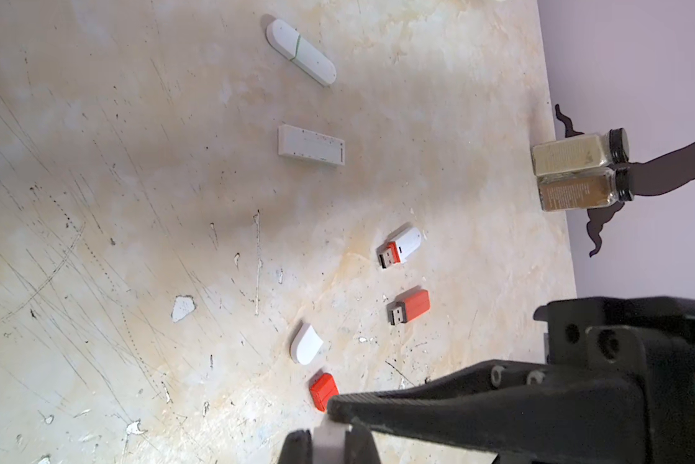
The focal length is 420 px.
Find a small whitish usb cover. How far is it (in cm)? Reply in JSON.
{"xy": [286, 37], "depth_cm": 27.0}
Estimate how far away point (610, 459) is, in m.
0.103
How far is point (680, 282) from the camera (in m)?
0.667
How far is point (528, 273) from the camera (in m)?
0.557
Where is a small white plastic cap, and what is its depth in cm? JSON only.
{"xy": [306, 346], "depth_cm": 26.5}
